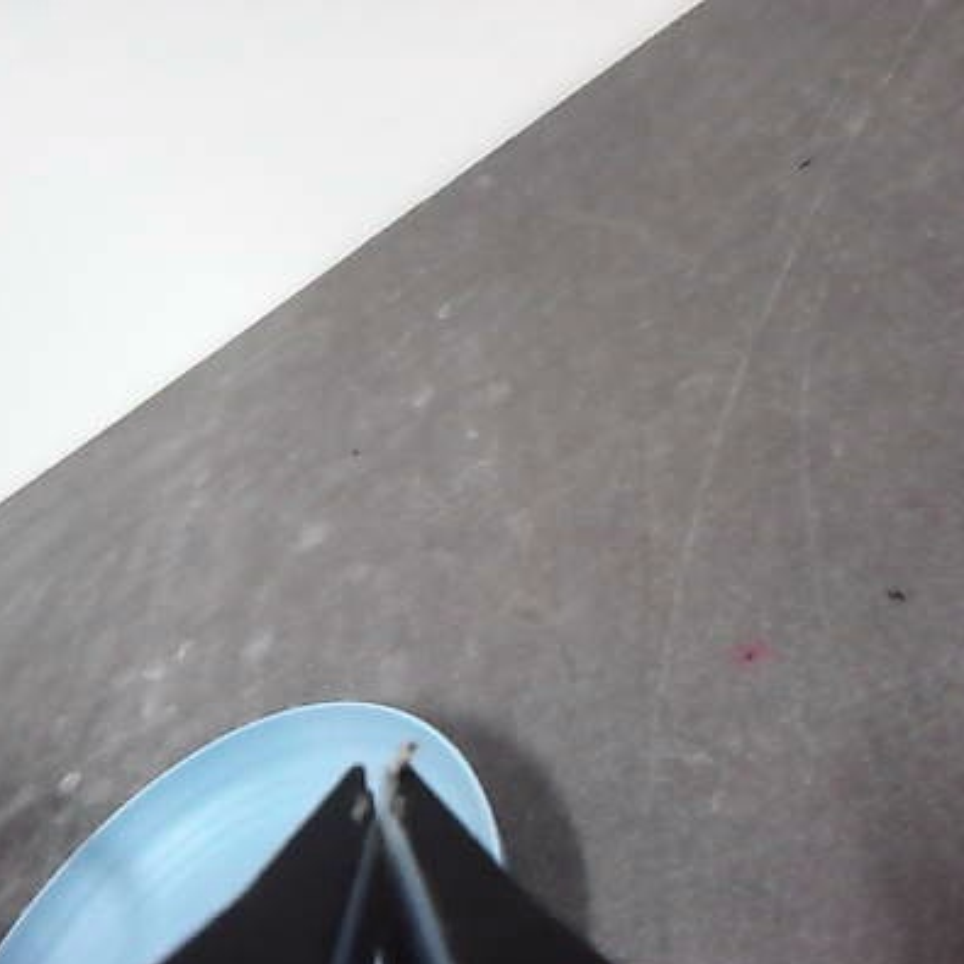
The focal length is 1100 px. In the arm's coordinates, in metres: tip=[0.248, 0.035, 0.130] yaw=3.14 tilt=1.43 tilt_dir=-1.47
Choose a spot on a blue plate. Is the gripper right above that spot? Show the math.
Blue plate: at (203, 865)
Spot straight below the gripper: below the picture
Gap right in the picture ≈ -0.139 m
Gap up in the picture ≈ 0.153 m
Picture right, in the arm's axes = (cos(yaw), sin(yaw)) = (cos(3.14), sin(3.14)) = (-1.000, 0.002)
Picture up, in the arm's axes = (-sin(yaw), cos(yaw)) = (-0.002, -1.000)
Move = gap right × picture right + gap up × picture up = -0.139 × (-1.000, 0.002) + 0.153 × (-0.002, -1.000) = (0.139, -0.153) m
Target = tip + move = (0.248, 0.035) + (0.139, -0.153) = (0.387, -0.118) m
Length of the move = √(0.139² + (-0.153)²) = 0.207 m
Lined up (within 0.02 m)? 0.207 ≥ 0.02, so no
